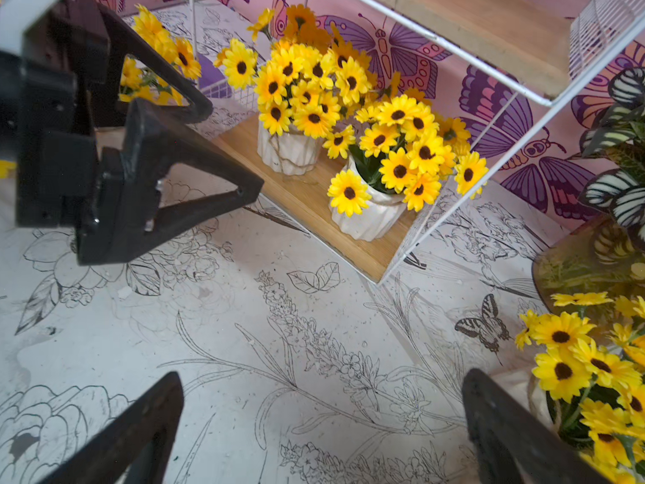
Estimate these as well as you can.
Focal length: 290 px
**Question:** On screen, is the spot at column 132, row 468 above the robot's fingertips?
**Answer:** no

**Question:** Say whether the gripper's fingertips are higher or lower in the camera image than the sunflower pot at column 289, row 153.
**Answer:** lower

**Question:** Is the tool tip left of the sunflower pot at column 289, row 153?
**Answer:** no

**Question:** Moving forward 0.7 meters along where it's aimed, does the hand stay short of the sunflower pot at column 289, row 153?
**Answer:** no

